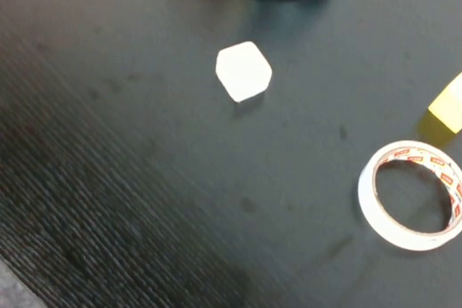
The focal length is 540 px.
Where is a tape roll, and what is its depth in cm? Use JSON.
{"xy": [414, 151], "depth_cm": 48.4}
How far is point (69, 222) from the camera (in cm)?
40.2
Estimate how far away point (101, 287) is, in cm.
38.8
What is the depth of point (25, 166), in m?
0.412
